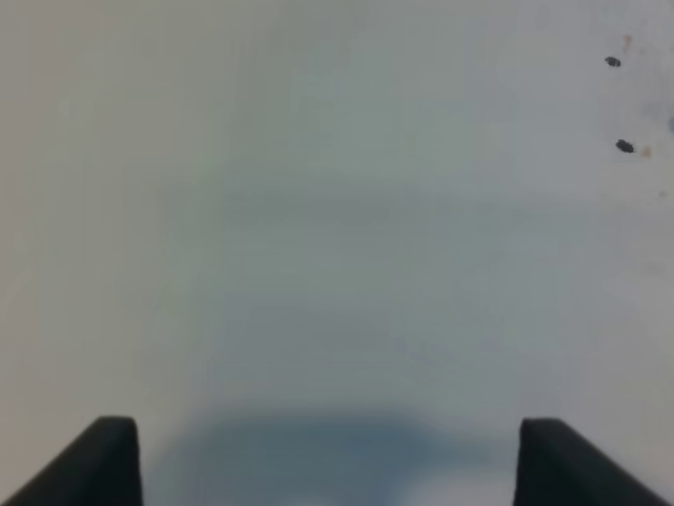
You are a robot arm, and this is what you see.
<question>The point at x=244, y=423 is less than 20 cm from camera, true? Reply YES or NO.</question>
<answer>NO.</answer>
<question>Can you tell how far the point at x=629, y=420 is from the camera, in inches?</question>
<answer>Around 13 in.</answer>
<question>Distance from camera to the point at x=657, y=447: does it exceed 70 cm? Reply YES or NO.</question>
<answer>NO.</answer>
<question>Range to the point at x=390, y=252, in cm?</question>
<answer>37 cm from the camera.</answer>
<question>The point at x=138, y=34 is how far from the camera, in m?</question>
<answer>Depth: 0.44 m.</answer>
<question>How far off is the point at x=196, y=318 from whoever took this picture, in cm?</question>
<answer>I'd say 34 cm.</answer>
